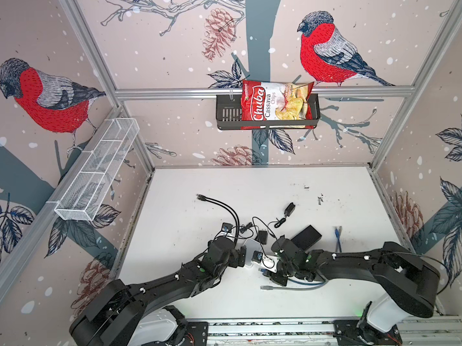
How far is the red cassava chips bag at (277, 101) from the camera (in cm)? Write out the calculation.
Real size ≈ 13.9 cm
Opposite edges: (277, 82), (277, 120)
Size in pixels = 120 - 82 = 38 px
Focal length ≈ 230 px
Depth = focal length × real size / size in pixels = 230 × 13.9 / 38 = 84.1 cm
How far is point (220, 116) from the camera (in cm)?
96.3
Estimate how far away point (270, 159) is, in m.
1.278
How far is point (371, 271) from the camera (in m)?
0.490
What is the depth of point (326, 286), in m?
0.843
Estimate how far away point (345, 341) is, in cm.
72.6
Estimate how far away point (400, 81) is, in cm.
95.6
